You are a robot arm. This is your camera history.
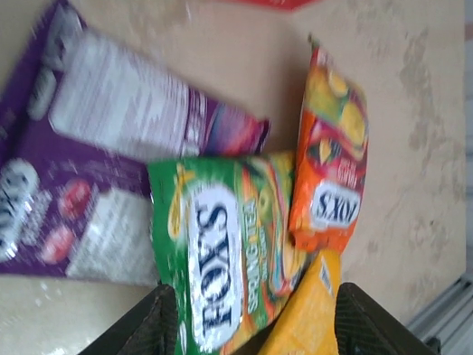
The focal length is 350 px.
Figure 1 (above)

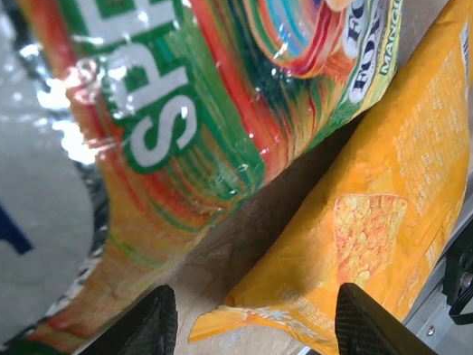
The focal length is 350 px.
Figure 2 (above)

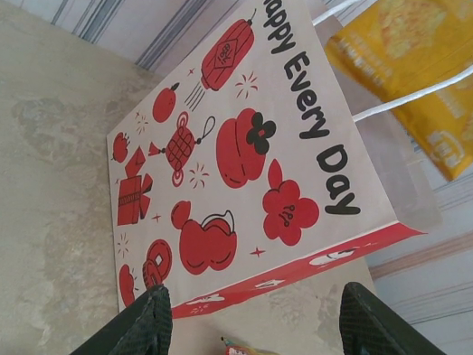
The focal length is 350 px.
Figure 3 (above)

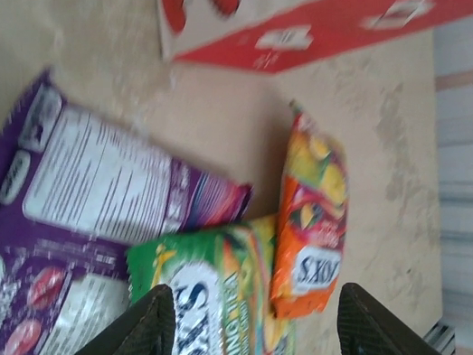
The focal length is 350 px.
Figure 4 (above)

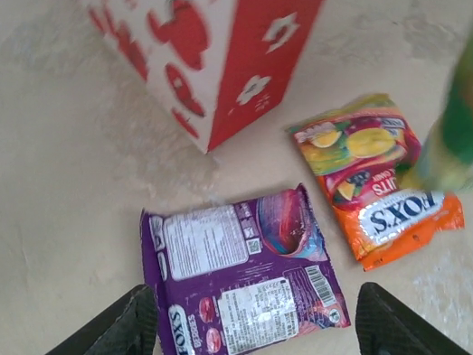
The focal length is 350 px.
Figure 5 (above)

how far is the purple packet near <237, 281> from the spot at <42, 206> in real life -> ~18.3 centimeters
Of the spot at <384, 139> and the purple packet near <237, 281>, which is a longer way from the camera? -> The spot at <384, 139> sits farther back.
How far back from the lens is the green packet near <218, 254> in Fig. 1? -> That's 20.2 centimeters.
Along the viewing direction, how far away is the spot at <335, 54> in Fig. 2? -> Looks like 6.6 centimeters.
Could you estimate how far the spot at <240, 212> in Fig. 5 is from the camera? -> It's about 30.4 centimeters away.
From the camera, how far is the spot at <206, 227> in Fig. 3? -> Roughly 26.5 centimeters.
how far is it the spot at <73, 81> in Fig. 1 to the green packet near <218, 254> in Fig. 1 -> ~11.6 centimeters
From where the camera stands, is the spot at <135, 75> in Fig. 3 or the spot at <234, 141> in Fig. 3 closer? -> The spot at <234, 141> in Fig. 3 is the nearer one.
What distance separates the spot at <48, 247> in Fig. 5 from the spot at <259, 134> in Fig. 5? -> My estimate is 22.2 centimeters.
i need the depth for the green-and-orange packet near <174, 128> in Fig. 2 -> The camera is 4.6 centimeters from the green-and-orange packet near <174, 128> in Fig. 2.
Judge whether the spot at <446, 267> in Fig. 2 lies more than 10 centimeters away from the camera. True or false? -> True
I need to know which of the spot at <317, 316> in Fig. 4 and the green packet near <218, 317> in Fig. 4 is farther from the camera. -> The farther one is the spot at <317, 316> in Fig. 4.
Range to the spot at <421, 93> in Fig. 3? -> Looks like 19.0 centimeters.
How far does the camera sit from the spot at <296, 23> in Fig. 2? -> 5.4 centimeters from the camera.
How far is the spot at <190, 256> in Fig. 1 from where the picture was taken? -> It's roughly 19.2 centimeters from the lens.
